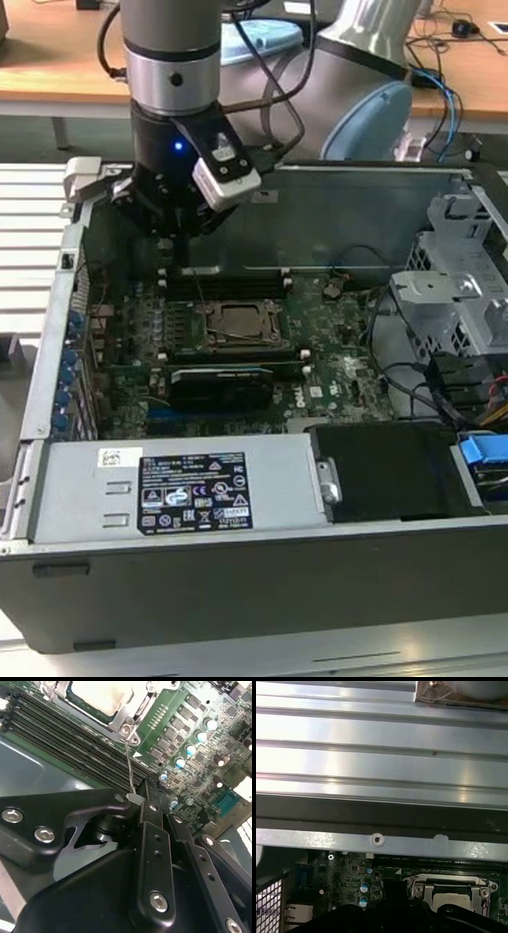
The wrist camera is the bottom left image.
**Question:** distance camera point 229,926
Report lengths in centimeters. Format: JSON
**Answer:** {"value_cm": 6.3}

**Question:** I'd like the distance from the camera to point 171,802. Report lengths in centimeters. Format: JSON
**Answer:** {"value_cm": 22.2}

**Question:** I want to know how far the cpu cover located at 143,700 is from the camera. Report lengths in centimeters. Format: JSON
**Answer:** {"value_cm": 17.7}

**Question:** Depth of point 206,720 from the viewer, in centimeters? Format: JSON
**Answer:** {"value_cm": 18.5}

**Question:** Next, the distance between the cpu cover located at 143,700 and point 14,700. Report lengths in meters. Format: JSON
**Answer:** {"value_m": 0.102}

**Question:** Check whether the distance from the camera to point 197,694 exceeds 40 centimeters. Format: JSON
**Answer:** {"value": false}

